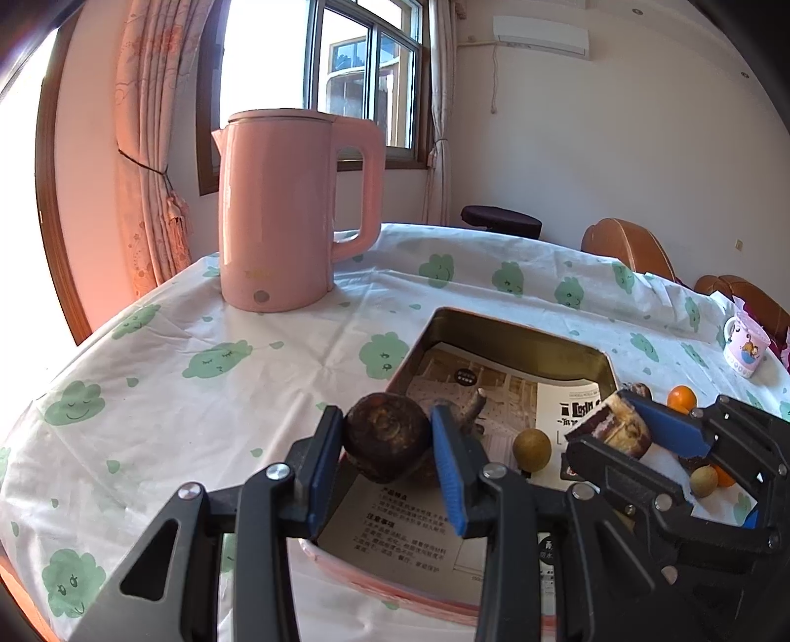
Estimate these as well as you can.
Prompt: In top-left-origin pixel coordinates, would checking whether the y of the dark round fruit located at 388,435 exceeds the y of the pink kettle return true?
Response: yes

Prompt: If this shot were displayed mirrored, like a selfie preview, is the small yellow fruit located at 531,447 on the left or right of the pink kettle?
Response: left

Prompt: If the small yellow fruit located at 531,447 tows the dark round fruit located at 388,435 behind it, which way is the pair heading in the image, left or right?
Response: right

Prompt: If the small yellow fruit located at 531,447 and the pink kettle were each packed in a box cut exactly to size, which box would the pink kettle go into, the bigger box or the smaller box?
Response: the bigger box

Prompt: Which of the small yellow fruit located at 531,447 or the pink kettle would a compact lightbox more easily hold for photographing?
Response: the small yellow fruit

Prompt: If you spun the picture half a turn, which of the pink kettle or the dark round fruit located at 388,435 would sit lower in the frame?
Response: the pink kettle

